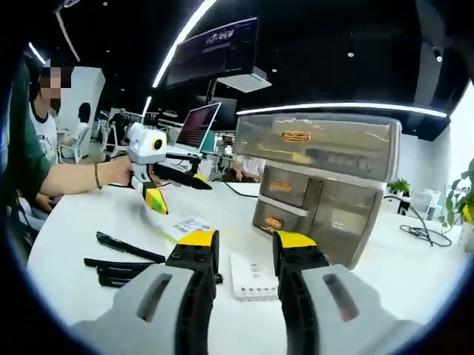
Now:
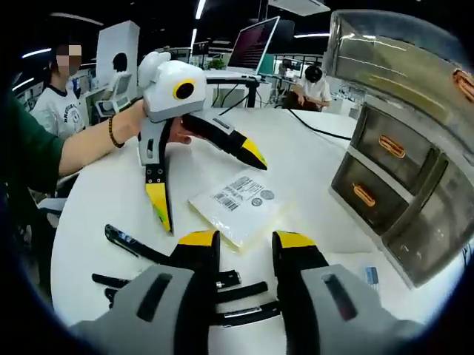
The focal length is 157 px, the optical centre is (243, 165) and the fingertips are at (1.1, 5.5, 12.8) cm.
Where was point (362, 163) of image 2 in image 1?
[268, 203]
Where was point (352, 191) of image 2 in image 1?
[265, 222]
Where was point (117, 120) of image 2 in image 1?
[102, 167]
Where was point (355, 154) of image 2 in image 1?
[263, 199]
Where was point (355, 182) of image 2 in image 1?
[267, 216]
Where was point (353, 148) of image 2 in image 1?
[261, 195]
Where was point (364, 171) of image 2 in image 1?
[270, 208]
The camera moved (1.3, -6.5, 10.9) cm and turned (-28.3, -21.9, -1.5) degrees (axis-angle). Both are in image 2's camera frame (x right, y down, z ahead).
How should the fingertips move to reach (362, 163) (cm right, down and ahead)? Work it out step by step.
In image 1: (268, 203)
Lens distortion: significant, but it mostly cancels in the depth
With the camera's turn undone = (268, 203) rotated by (28.3, 21.9, 1.5) degrees = (338, 124)
Disparity in y = 124 - 163 = -39 px
Pixels from centre = 124 - 165 = -41 px
Depth = (focal length * move down - pixels from centre * move ahead) / disparity = (157 * (-6.5) - (-41) * 10.9) / (-39) = (-1020.5 - (-446.9)) / (-39) = -573.6 / (-39) = 14.7 cm
Right of the camera ~ 14.1 cm
Down from the camera ~ -0.2 cm
Offset = (right, down, depth) - fingertips = (14.1, -0.2, 14.7) - (1.1, 5.5, 12.8) = (13.0, -5.7, 1.9) cm
Between the fingers? no
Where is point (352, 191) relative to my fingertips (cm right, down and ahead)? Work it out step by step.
In image 1: (265, 222)
Lens distortion: significant, but it mostly cancels in the depth
With the camera's turn undone = (265, 222) rotated by (28.3, 21.9, 1.5) degrees = (330, 145)
Disparity in y = 145 - 191 = -46 px
Pixels from centre = 145 - 165 = -20 px
Depth = (focal length * move down - pixels from centre * move ahead) / disparity = (157 * (-6.5) - (-20) * 10.9) / (-46) = (-1020.5 - (-218)) / (-46) = -802.5 / (-46) = 17.4 cm
Right of the camera ~ 14.8 cm
Down from the camera ~ 3.6 cm
Offset = (right, down, depth) - fingertips = (14.8, 3.6, 17.4) - (1.1, 5.5, 12.8) = (13.7, -1.9, 4.6) cm
Between the fingers? no
